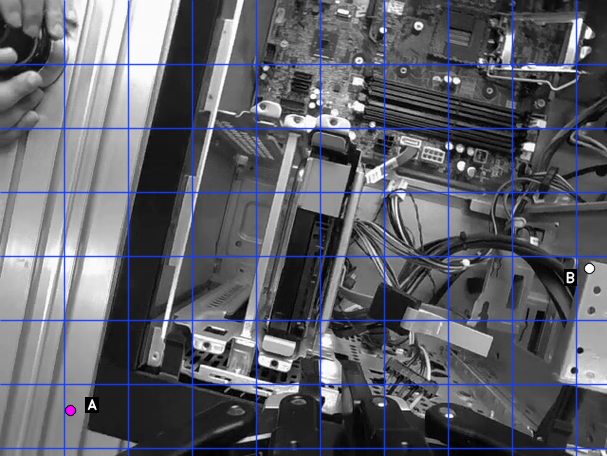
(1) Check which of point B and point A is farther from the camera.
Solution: Point A
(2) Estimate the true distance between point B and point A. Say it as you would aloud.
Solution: Forty-four centimetres
